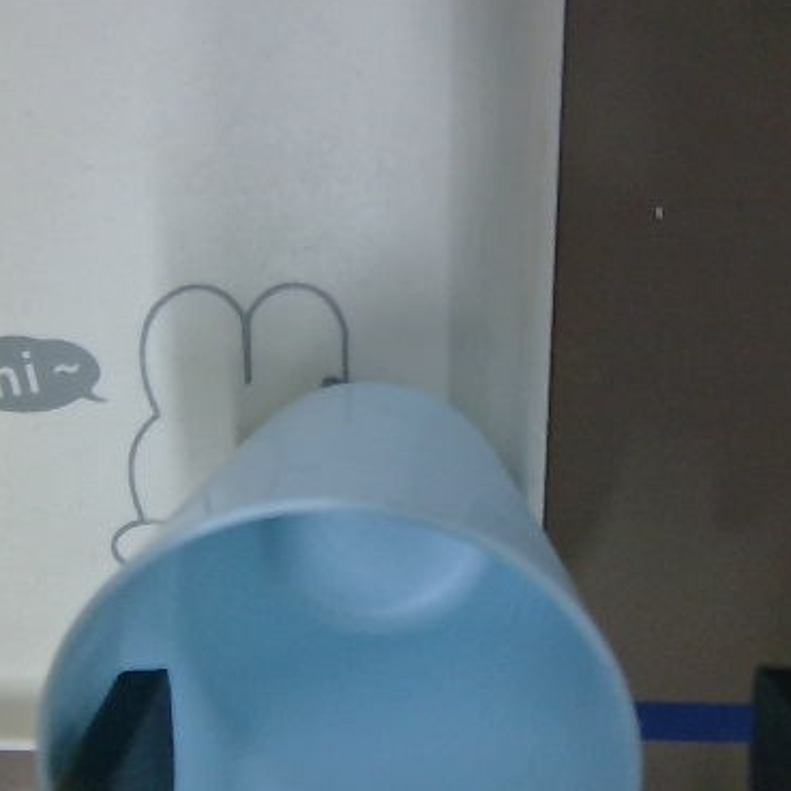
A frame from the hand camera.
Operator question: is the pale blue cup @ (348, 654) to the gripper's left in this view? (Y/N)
Y
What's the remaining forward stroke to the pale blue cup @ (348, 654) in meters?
It's 0.04 meters.
